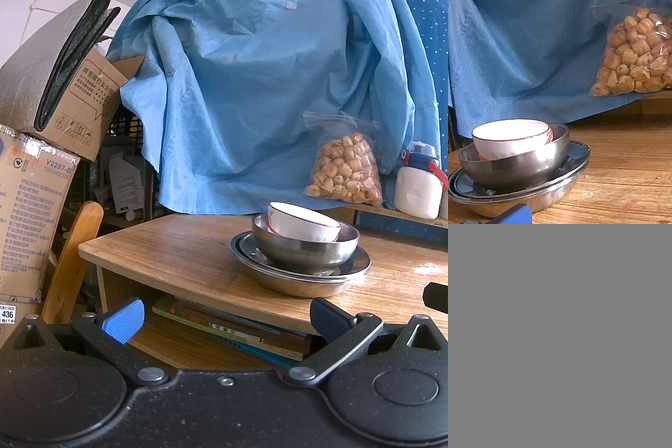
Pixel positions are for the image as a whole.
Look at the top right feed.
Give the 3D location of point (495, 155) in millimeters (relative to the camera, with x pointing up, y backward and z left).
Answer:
(-43, -277, 66)

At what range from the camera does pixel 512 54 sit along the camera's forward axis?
637 mm

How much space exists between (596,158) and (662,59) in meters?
0.195

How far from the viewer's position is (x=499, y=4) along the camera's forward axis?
1.952ft

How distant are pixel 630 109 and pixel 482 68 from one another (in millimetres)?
350

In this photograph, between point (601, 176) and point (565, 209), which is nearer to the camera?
point (565, 209)

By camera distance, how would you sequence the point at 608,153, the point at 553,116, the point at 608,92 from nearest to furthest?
the point at 608,153 → the point at 608,92 → the point at 553,116

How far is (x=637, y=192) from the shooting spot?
26.3 cm

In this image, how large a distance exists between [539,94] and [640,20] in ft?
0.945

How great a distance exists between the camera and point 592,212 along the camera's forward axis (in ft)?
0.804

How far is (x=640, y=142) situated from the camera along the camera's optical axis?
419 mm

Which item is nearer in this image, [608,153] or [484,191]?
[484,191]

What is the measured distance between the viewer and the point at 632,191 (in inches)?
10.54

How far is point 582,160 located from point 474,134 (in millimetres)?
119

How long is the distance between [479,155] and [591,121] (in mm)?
354

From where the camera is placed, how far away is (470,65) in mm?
609

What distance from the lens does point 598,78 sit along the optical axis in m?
0.500

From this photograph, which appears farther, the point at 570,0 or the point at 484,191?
the point at 570,0

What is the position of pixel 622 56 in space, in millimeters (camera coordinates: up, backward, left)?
(95, -469, -104)

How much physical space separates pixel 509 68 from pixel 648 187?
448 mm

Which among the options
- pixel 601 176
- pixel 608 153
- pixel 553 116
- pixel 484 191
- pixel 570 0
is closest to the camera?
pixel 484 191

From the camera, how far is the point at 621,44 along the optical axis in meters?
0.483

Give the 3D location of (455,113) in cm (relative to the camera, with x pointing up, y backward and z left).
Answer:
(0.0, -59.0, 23.1)
